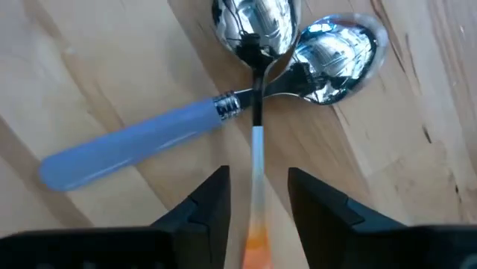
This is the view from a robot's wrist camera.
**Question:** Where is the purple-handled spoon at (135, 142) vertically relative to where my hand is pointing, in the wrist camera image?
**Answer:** 16 millimeters up

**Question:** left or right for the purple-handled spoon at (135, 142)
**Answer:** left

